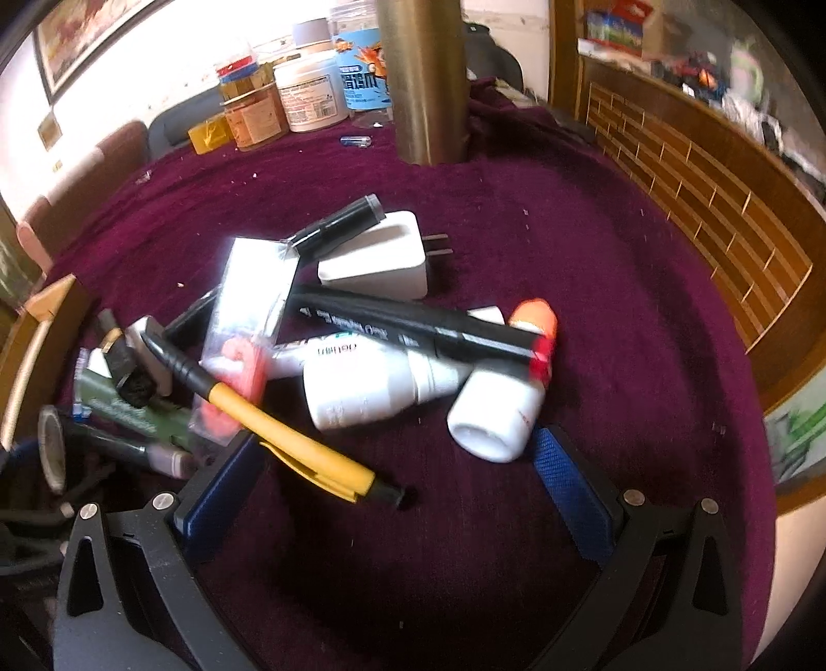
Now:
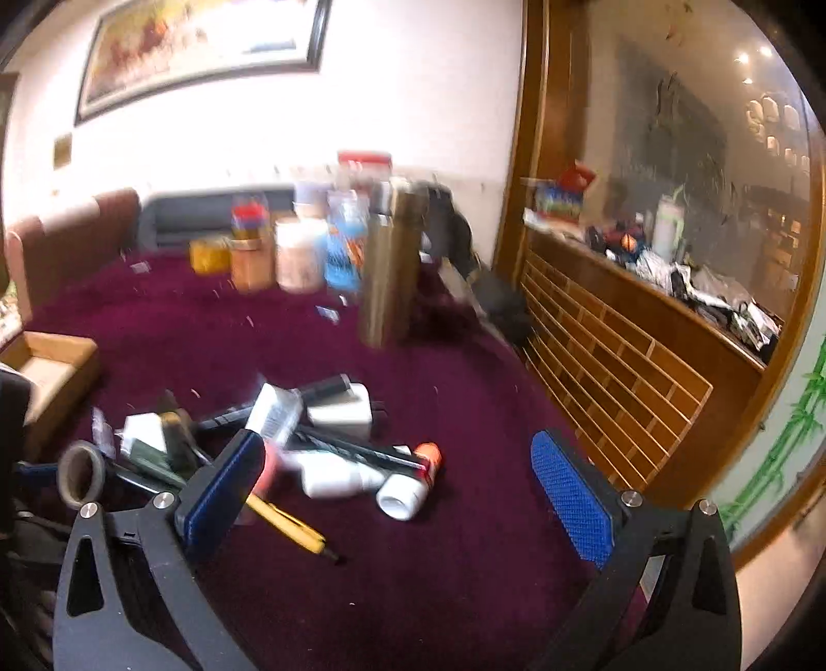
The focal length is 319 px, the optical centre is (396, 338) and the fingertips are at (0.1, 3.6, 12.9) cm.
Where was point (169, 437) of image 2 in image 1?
[113, 362]
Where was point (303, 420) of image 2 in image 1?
[308, 285]
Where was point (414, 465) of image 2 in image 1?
[518, 352]
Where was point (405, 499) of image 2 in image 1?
[501, 427]
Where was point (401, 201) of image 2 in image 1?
out of view
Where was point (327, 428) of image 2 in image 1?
[349, 289]
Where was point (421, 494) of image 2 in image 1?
[531, 409]
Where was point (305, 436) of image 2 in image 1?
[313, 313]
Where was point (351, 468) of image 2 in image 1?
[395, 365]
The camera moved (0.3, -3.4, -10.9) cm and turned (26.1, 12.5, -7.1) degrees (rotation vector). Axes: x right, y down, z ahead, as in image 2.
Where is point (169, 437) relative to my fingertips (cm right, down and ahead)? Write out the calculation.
Same point in image 1: (113, 362)
Lens distortion: too large to triangulate
Depth by eye ≈ 16.9 cm
Right of the camera ≈ -15.5 cm
Down from the camera ≈ 6.7 cm
From the fingertips = (right, down, depth) − fingertips = (-15.5, 6.7, 16.9) − (0.1, 3.6, 12.9) = (-15.6, 3.1, 4.0) cm
Would the fingertips close on that exact spot? no
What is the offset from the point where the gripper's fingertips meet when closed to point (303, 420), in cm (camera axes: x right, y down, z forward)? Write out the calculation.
Same point in image 1: (308, 285)
Lens distortion: small
Without the rotation = (308, 285) rotated by (-26.1, -12.5, 7.1) degrees = (222, 419)
Parallax in x = 222 − 303 = -81 px
Pixels from centre = 222 − 396 = -174 px
Depth = (focal length × move right − pixels from centre × move ahead) / parallax = (319 × 0.3 − (-174) × (-10.9)) / (-81) = (95.7 − 1896.6) / (-81) = -1800.9 / (-81) = 22.2 cm
Right of the camera ≈ -6.9 cm
Down from the camera ≈ 6.0 cm
From the fingertips = (right, down, depth) − fingertips = (-6.9, 6.0, 22.2) − (0.1, 3.6, 12.9) = (-7.0, 2.4, 9.3) cm
Would the fingertips close on that exact spot? no
